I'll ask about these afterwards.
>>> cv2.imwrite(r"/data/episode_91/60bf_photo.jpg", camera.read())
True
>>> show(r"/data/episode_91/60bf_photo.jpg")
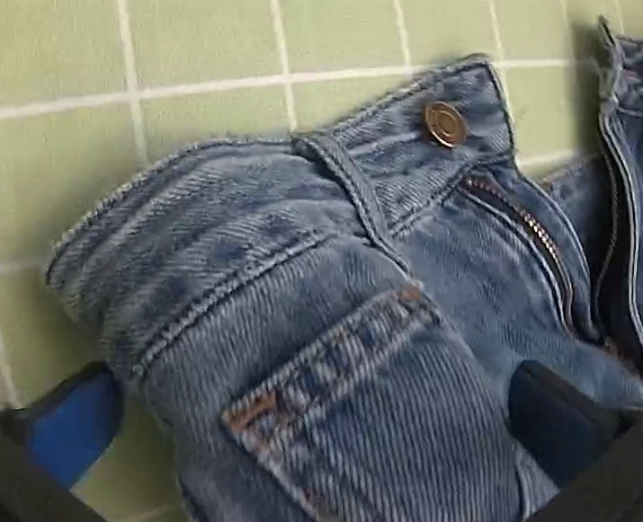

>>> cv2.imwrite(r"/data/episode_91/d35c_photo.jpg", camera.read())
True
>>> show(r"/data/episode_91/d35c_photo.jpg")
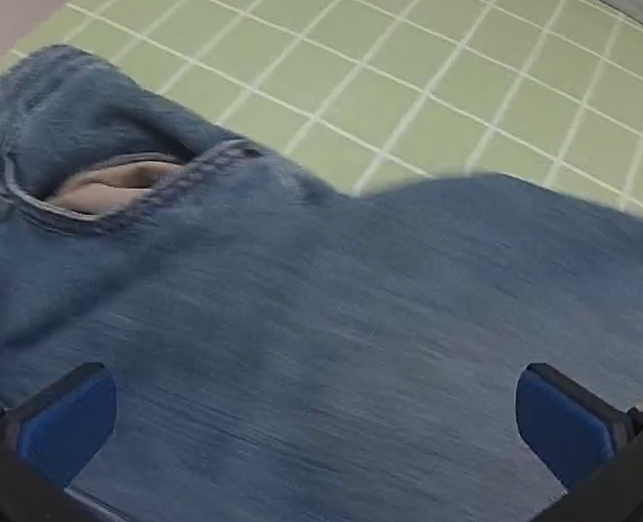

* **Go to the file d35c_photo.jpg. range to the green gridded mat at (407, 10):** 14.1 inches
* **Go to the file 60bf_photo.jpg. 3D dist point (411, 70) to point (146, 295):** 5.0 inches
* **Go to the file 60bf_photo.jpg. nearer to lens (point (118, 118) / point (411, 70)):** point (118, 118)
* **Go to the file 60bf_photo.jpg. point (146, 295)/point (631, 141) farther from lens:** point (631, 141)
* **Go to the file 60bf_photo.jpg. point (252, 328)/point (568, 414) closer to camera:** point (568, 414)
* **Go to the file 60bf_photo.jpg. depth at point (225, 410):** 5.6 inches
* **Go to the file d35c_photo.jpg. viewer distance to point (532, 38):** 13.9 inches
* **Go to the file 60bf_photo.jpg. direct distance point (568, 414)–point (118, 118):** 5.2 inches
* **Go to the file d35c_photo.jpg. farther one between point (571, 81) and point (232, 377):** point (571, 81)
